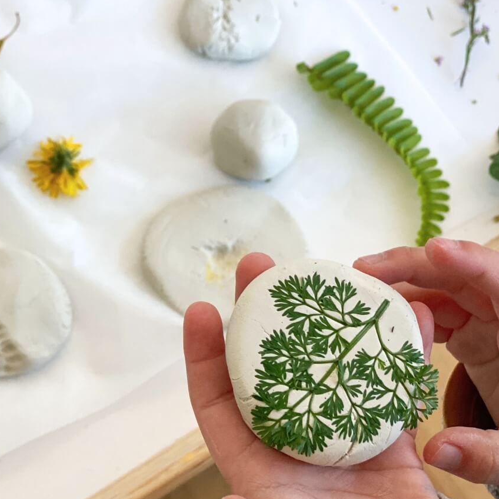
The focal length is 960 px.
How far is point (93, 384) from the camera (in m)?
0.34
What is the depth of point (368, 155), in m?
0.39
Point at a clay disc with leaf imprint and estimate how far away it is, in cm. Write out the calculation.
Position in the image: (327, 362)
Edges: (245, 289), (401, 431)
Size in pixels = sqrt((401 - 245)^2 + (431 - 289)^2) = 211 px
Physical size: about 5.6 cm
Distance from the camera = focal length * physical size / size in pixels = 960 * 5.6 / 211 = 25.5 cm
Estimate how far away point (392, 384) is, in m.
0.26
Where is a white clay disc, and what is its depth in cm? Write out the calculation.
Position in the image: (270, 320)
Edges: (256, 278), (393, 440)
Size in pixels = sqrt((393 - 256)^2 + (440 - 278)^2) = 212 px
Physical size: about 5.9 cm
Distance from the camera = focal length * physical size / size in pixels = 960 * 5.9 / 212 = 26.7 cm
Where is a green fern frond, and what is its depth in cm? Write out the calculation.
Position in the image: (388, 129)
Edges: (330, 57), (447, 211)
Size in pixels = sqrt((447 - 330)^2 + (211 - 57)^2) = 193 px
Physical size: about 7.8 cm
Distance from the camera = focal length * physical size / size in pixels = 960 * 7.8 / 193 = 38.8 cm
